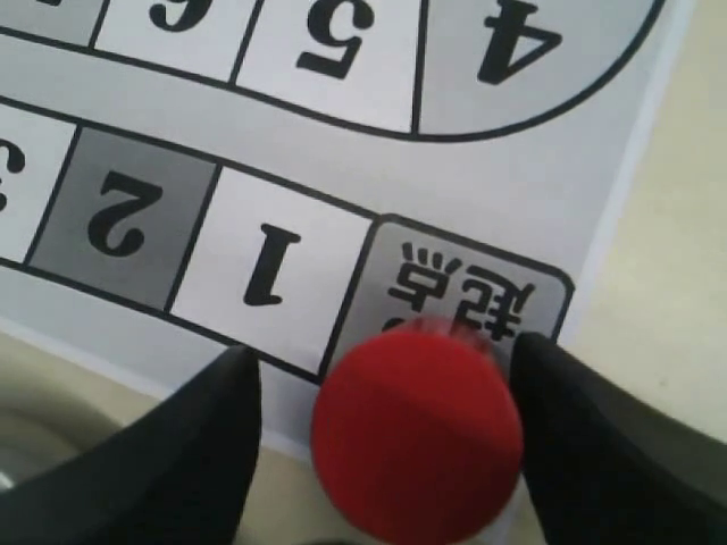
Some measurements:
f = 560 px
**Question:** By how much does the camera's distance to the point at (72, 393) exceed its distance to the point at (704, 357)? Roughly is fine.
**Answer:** Just about 3 cm.

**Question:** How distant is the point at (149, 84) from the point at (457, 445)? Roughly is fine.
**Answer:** Roughly 13 cm in a straight line.

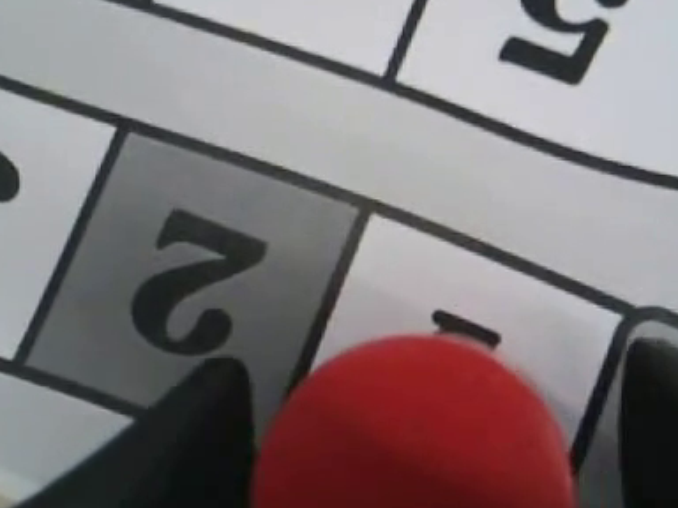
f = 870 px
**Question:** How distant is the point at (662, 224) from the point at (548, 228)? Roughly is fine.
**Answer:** Roughly 2 cm in a straight line.

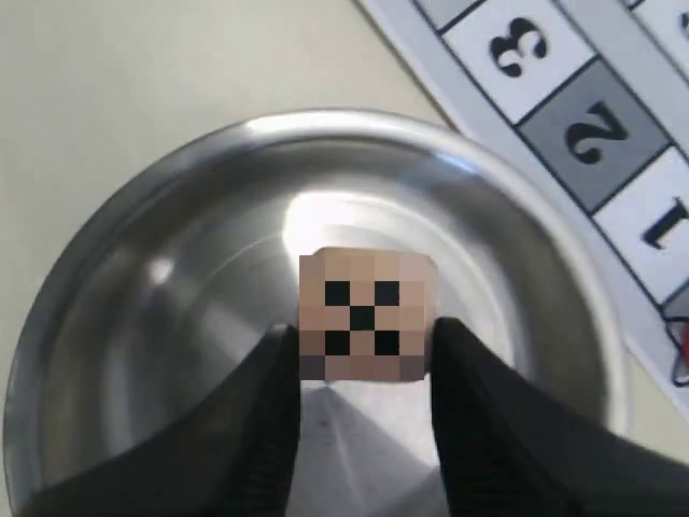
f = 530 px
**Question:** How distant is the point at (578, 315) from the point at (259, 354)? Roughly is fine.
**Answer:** Roughly 11 cm in a straight line.

